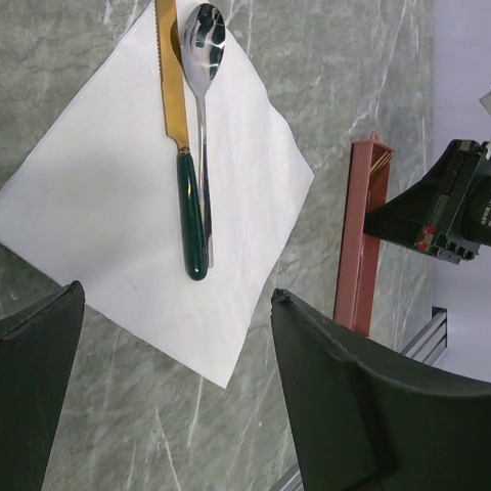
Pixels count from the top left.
distance camera to the knife at (171, 76) (millimetres):
245
the napkin at (87, 210) fingertip range (millimetres):
95
left or right from the jaws to the silver spoon at (204, 38):
right
the long narrow reddish-brown tray at (371, 155) left-right relation to gripper:
right
fingertips → the dark green handle at (189, 202) (millimetres):
119
forward fingertip travel left to the long narrow reddish-brown tray at (371, 155) (millimetres):
241
